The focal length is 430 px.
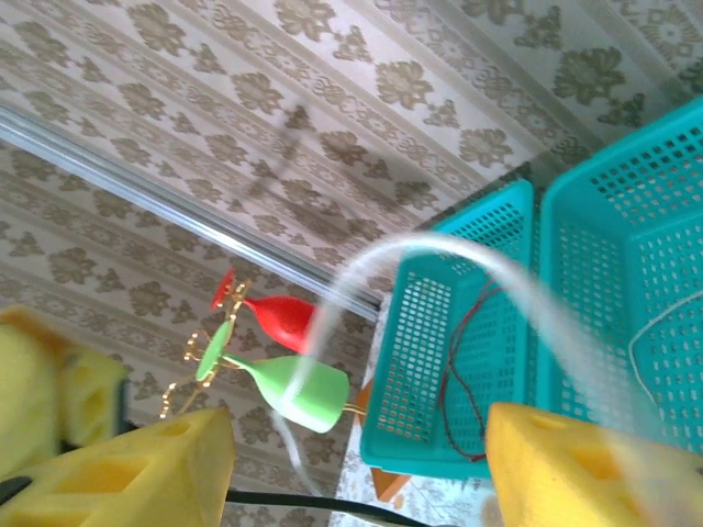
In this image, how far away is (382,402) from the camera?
0.598 m

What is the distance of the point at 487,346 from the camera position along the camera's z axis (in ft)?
1.975

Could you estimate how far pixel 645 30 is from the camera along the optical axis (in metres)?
0.387

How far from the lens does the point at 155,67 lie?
1.862 feet

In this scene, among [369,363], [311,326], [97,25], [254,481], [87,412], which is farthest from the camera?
[369,363]

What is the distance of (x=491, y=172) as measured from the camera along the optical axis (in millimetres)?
583

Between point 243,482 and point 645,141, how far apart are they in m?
0.778

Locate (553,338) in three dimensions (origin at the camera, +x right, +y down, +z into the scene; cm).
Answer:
(18.4, 7.0, 39.5)

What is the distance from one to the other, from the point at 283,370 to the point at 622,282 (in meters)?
0.392

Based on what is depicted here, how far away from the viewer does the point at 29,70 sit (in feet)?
2.069

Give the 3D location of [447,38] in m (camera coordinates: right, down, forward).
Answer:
(0.096, -0.232, 0.440)

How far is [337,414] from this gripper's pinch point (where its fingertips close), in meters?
0.454

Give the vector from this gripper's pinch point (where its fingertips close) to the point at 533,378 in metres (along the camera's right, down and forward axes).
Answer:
(0.169, 0.074, 0.313)

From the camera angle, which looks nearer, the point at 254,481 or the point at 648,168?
the point at 648,168

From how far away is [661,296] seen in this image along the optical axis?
42.6cm

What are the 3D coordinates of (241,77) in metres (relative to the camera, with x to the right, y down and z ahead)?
(-0.146, -0.239, 0.549)

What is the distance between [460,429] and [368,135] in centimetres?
41.5

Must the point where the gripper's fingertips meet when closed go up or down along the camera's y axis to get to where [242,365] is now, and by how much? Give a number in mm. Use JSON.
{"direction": "down", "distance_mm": 86}

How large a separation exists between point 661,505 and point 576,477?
0.012m

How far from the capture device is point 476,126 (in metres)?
0.526

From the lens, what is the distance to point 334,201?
72.4 cm

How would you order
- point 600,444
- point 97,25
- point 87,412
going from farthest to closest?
point 97,25, point 87,412, point 600,444

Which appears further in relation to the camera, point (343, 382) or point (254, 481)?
point (254, 481)

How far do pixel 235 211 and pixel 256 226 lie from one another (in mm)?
52

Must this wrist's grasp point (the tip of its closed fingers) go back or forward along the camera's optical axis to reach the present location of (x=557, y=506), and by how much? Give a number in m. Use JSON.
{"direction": "back", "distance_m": 0.029}

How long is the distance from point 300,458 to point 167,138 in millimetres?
623

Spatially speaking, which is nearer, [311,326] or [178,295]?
[311,326]
